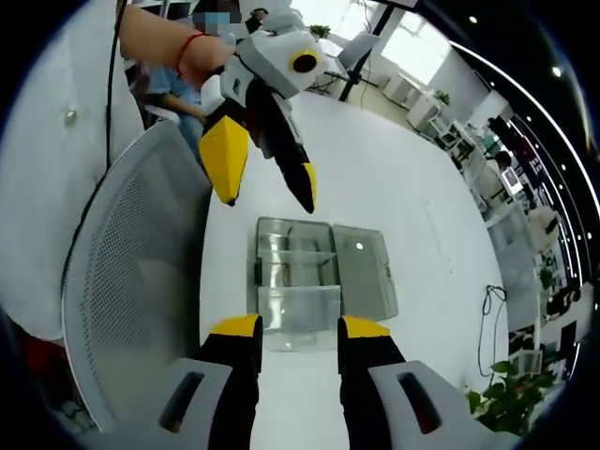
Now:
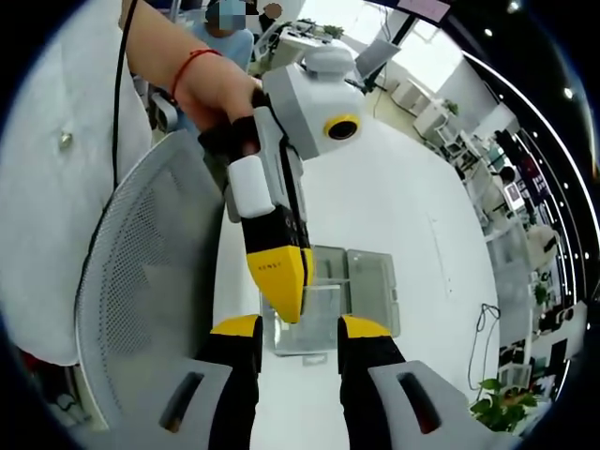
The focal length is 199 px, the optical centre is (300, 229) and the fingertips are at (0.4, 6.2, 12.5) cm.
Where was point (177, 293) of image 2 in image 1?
[164, 282]
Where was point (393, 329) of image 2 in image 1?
[390, 308]
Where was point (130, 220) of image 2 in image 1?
[120, 199]
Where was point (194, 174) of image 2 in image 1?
[180, 158]
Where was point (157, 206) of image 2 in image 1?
[146, 187]
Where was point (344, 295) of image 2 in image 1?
[332, 271]
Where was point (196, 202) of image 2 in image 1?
[183, 187]
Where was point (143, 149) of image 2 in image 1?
[136, 136]
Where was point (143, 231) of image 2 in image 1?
[132, 210]
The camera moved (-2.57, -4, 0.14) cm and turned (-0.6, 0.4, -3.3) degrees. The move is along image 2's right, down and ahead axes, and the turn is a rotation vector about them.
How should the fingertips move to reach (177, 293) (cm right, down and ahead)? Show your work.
In image 1: (164, 282)
Lens distortion: too large to triangulate
Depth by eye ≈ 21.8 cm
Right of the camera ≈ -16.4 cm
Down from the camera ≈ 8.6 cm
From the fingertips = (right, down, depth) - fingertips = (-16.4, 8.6, 21.8) - (0.4, 6.2, 12.5) = (-16.8, 2.4, 9.3) cm
Between the fingers? no
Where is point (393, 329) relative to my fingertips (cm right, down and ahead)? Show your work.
In image 1: (390, 308)
Lens distortion: too large to triangulate
Depth by eye ≈ 29.9 cm
Right of the camera ≈ 16.7 cm
Down from the camera ≈ 18.1 cm
From the fingertips = (right, down, depth) - fingertips = (16.7, 18.1, 29.9) - (0.4, 6.2, 12.5) = (16.3, 11.9, 17.4) cm
Between the fingers? no
